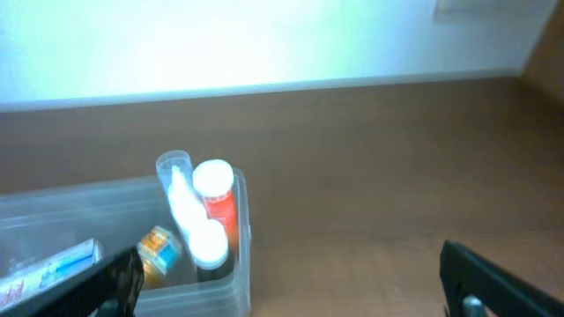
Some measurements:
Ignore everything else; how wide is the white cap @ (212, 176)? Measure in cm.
3.4 cm
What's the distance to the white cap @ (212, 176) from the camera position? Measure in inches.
9.7 in
